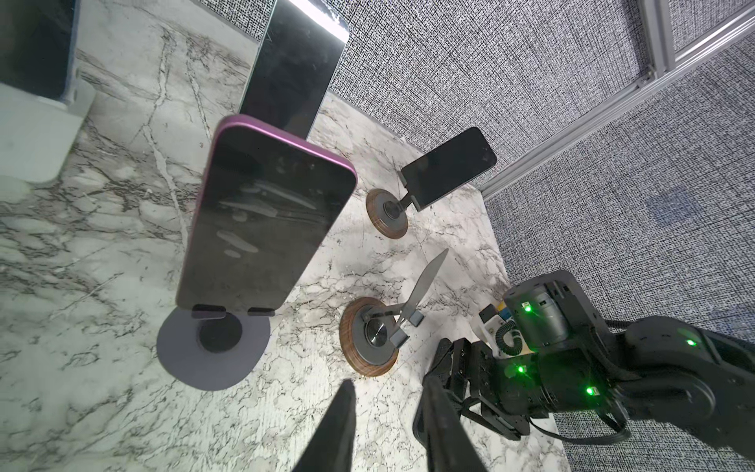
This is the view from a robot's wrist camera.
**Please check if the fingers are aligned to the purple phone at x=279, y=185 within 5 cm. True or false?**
False

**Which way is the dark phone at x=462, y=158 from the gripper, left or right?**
It's right for the dark phone at x=462, y=158.

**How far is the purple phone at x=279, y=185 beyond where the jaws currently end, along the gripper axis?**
70 mm or so.

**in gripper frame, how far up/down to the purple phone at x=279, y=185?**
It's 50 mm up in the gripper's frame.

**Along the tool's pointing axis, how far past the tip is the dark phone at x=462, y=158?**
Around 359 mm to go.

